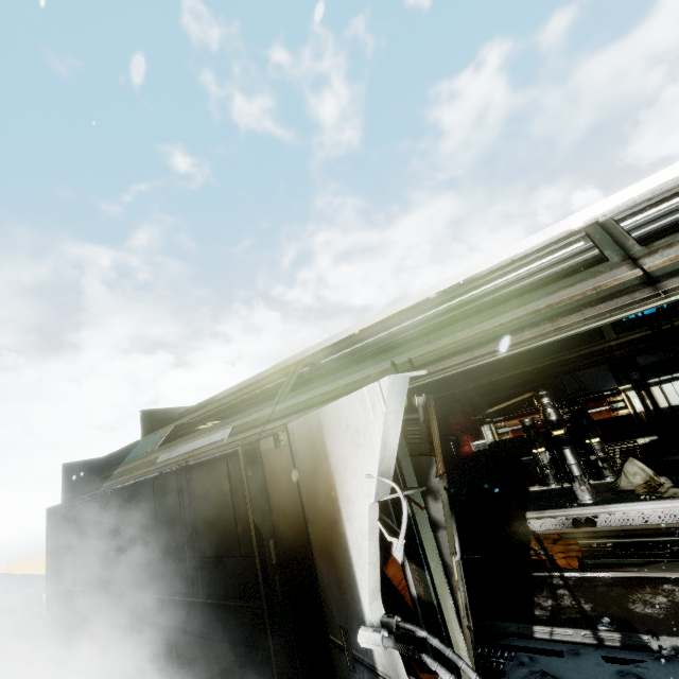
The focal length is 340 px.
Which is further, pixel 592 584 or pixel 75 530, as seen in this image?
pixel 75 530

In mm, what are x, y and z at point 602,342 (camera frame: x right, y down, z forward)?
(5758, 58, 7445)

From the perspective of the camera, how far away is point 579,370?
28.5 ft

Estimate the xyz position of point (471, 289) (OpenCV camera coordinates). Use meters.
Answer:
(1.82, -0.69, 4.67)

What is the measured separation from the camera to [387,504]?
261cm

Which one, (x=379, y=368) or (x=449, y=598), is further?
(x=379, y=368)

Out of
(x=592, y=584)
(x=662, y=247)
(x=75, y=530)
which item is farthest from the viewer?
(x=75, y=530)

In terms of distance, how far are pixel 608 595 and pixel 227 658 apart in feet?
16.6

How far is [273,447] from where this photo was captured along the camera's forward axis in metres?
3.60

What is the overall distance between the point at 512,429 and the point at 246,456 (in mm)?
8589

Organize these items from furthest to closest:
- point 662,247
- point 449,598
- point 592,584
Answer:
point 592,584
point 449,598
point 662,247

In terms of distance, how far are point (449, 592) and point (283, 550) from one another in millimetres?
1700

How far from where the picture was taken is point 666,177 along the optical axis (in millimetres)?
4035

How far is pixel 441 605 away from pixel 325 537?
2.93ft

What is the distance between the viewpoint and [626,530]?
6297mm

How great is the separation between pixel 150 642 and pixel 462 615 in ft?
14.0

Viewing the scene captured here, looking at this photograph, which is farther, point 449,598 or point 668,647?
point 668,647

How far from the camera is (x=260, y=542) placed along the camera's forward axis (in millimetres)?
3383

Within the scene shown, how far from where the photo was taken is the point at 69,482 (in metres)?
7.92

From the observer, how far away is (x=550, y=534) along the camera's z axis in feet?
23.0

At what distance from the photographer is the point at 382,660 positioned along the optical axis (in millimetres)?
2002

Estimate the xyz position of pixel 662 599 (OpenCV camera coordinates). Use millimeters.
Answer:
(4159, 3353, 4371)

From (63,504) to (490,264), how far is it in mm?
9195
